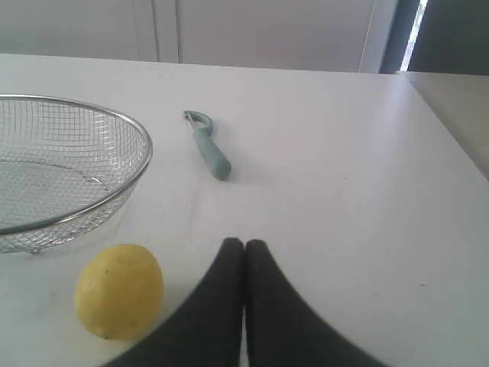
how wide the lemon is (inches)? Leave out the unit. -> 2.2
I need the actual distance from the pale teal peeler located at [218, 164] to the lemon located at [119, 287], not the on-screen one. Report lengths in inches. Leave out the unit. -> 7.8
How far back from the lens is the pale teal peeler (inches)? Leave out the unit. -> 16.5
